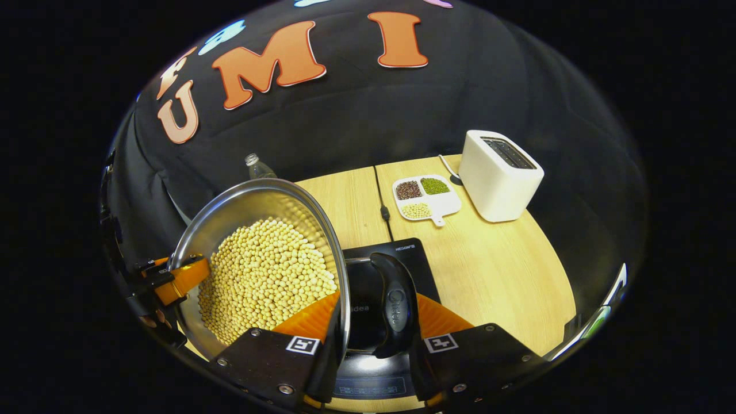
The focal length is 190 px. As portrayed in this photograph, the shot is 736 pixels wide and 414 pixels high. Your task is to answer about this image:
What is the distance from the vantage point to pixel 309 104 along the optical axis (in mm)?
420

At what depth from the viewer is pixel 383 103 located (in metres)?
0.445

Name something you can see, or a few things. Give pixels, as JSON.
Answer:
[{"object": "bench", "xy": [494, 270]}, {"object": "induction cooktop", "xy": [422, 275]}]

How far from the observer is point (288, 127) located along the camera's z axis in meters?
0.461

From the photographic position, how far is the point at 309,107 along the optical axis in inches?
16.77

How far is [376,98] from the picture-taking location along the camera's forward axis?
432 millimetres
